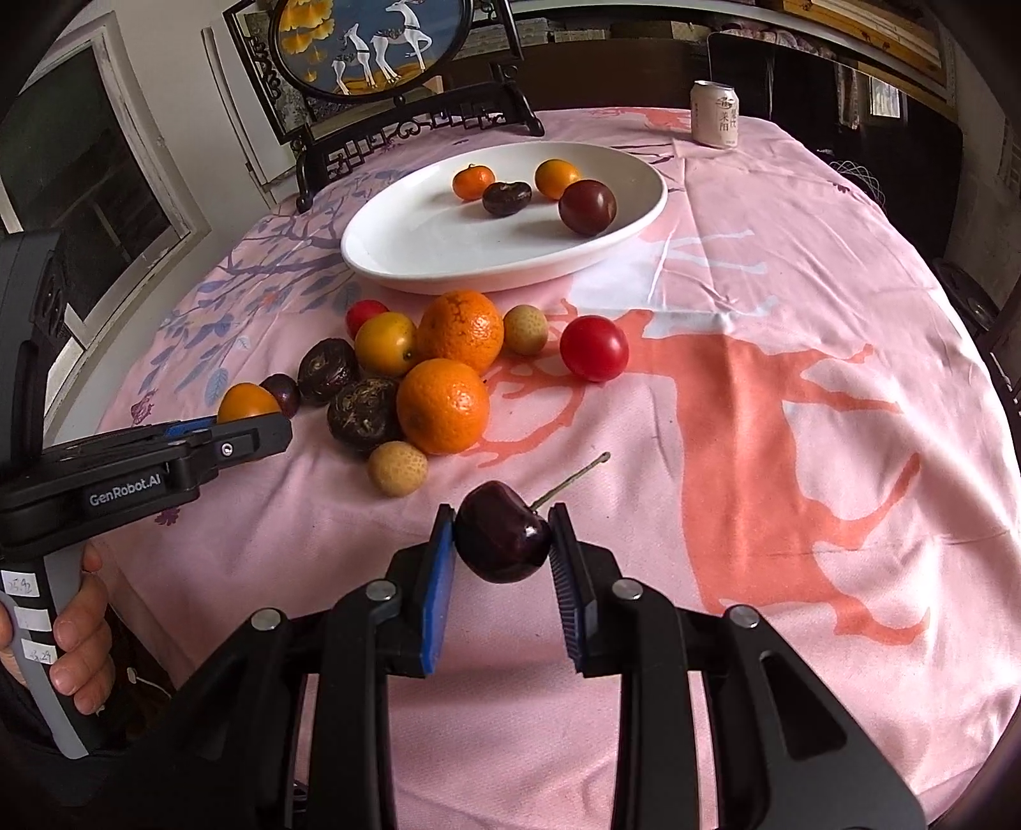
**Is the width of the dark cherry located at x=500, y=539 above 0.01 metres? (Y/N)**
Y

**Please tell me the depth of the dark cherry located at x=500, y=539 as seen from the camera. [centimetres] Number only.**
10.4

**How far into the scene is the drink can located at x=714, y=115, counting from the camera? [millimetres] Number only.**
324

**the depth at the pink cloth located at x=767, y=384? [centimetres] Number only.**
15.5

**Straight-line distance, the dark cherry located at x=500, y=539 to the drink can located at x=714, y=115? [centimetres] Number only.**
52.8

